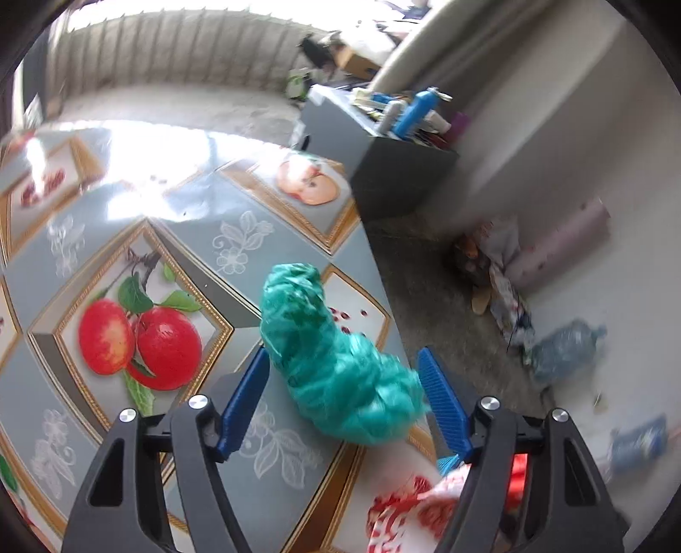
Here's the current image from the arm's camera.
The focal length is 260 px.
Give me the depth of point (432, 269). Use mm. 1072
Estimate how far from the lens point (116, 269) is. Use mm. 133
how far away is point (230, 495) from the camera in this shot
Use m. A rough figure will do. 0.10
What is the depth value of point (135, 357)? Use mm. 117
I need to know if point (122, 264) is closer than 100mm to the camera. No.
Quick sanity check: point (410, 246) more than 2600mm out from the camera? No.
